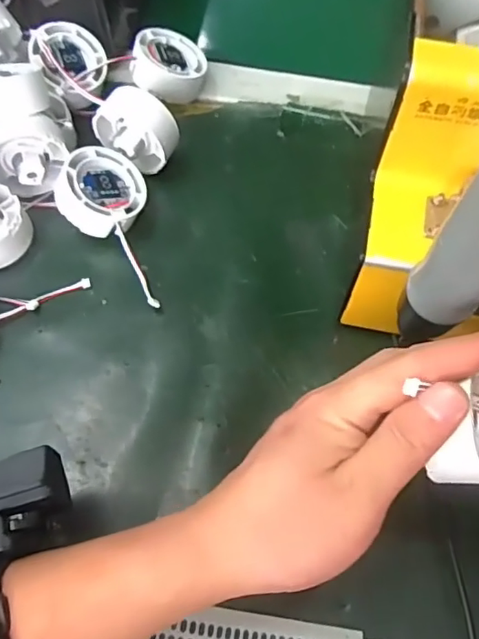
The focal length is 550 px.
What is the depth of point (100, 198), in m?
0.35
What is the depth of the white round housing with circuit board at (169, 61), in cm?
42.0
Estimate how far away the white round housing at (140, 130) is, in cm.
38.2
